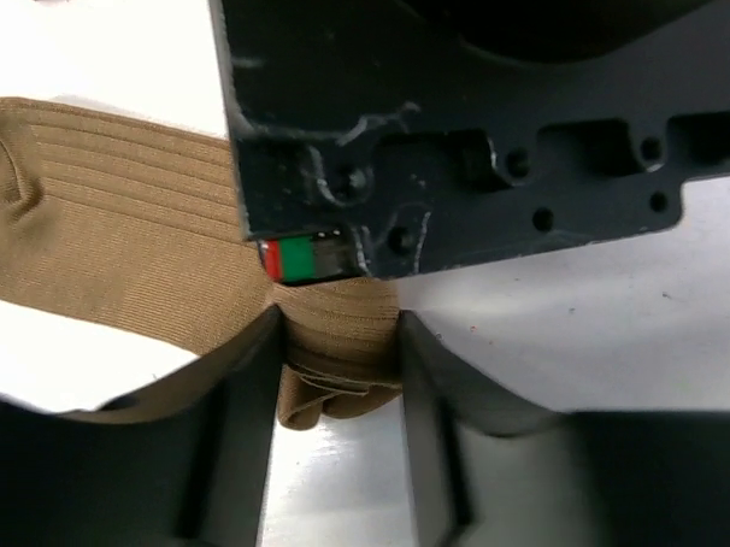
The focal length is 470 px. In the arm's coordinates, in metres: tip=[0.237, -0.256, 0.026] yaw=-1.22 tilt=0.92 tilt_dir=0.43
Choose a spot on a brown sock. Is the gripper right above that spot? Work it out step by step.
Brown sock: pixel (107, 216)
Spot straight below the gripper: (343, 316)
Gap right in the image ~ -0.097 m
Gap up in the image ~ 0.035 m
Image right, in the arm's axes = (cos(yaw), sin(yaw)) = (cos(-1.22), sin(-1.22)) = (0.344, -0.939)
Image up, in the arm's axes = (-sin(yaw), cos(yaw)) = (0.939, 0.344)
Move = gap right * image right + gap up * image up = -0.097 * (0.344, -0.939) + 0.035 * (0.939, 0.344) = (-0.001, 0.103) m
Target = tip + move = (0.237, -0.256) + (-0.001, 0.103) = (0.236, -0.153) m
Distance to move = sqrt((-0.001)**2 + 0.103**2) = 0.103 m
Lined up (within 0.02 m)? 0.103 >= 0.02, so no
